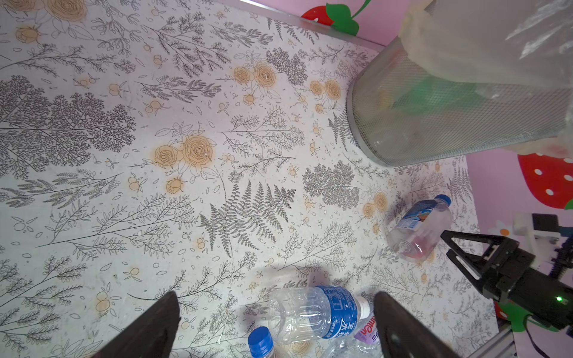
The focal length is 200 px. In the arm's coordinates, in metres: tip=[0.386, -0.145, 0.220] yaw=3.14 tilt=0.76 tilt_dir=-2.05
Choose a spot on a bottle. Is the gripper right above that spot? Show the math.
Bottle: pixel (414, 236)
Going straight down, the gripper lands at: (221, 251)
Error right in the image: about 0.342 m
Error up in the image: about 0.012 m
Image right, in the arm's axes = (cos(yaw), sin(yaw)) = (cos(3.14), sin(3.14)) = (-1.000, 0.002)
Image up, in the arm's axes = (-sin(yaw), cos(yaw)) = (-0.002, -1.000)
Move = error right * image right + error up * image up = 0.342 * (-1.000, 0.002) + 0.012 * (-0.002, -1.000) = (-0.342, -0.011) m
Goal = tip + move = (0.386, -0.145) + (-0.342, -0.011) = (0.044, -0.156) m
Distance to move = sqrt((-0.342)^2 + (-0.011)^2) = 0.342 m
Lined up (within 0.02 m)? 0.342 >= 0.02, so no
